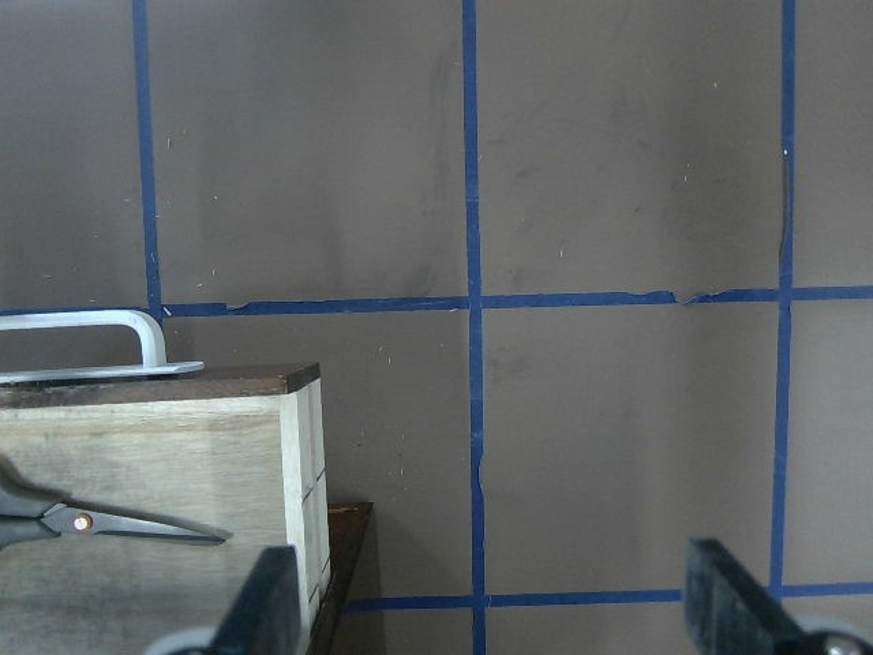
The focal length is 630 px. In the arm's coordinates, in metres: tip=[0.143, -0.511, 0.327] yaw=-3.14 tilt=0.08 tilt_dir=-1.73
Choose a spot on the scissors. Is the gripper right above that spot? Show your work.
Scissors: pixel (34, 515)
Going straight down, the gripper lands at: (454, 392)
Gap right in the picture ≈ -0.242 m
Gap up in the picture ≈ -0.047 m
Picture right, in the arm's axes = (cos(yaw), sin(yaw)) = (cos(-3.14), sin(-3.14)) = (-1.000, -0.002)
Picture up, in the arm's axes = (-sin(yaw), cos(yaw)) = (0.002, -1.000)
Move = gap right · picture right + gap up · picture up = -0.242 · (-1.000, -0.002) + (-0.047) · (0.002, -1.000) = (0.242, 0.047) m
New position = tip + move = (0.143, -0.511) + (0.242, 0.047) = (0.385, -0.464) m
Length of the move = √(0.242² + 0.047²) = 0.247 m
Lined up (within 0.02 m)? 0.247 ≥ 0.02, so no
